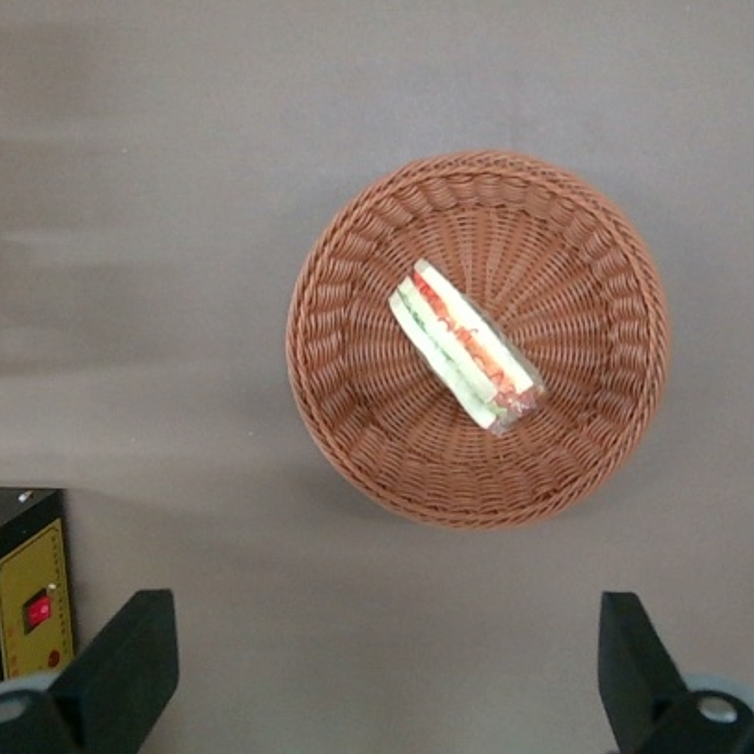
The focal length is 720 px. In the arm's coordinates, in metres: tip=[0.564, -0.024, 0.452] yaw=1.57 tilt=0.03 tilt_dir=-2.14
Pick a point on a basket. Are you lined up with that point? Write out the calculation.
Basket: at (526, 240)
Where the gripper would land: (438, 369)
Gap right in the picture ≈ 0.070 m
Gap up in the picture ≈ 0.092 m
Picture right, in the arm's axes = (cos(yaw), sin(yaw)) = (cos(1.57), sin(1.57)) = (0.001, 1.000)
Picture up, in the arm's axes = (-sin(yaw), cos(yaw)) = (-1.000, 0.001)
Move = gap right * picture right + gap up * picture up = 0.070 * (0.001, 1.000) + 0.092 * (-1.000, 0.001) = (-0.092, 0.070) m
Target = tip + move = (0.564, -0.024) + (-0.092, 0.070) = (0.472, 0.046) m
Length of the move = sqrt((-0.092)^2 + 0.070^2) = 0.116 m
Lined up (within 0.02 m)? 0.116 >= 0.02, so no
